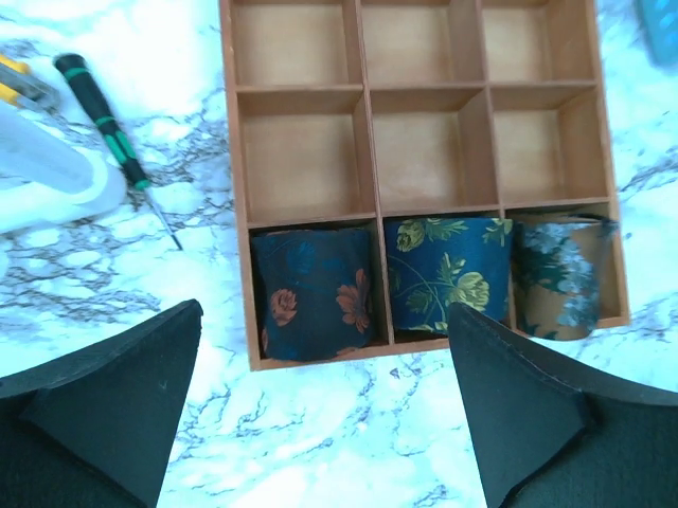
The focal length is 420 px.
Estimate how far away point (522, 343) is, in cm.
10.2
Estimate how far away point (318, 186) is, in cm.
30.5
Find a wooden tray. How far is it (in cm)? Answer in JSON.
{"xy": [415, 95], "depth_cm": 28.3}
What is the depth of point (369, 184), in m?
0.276
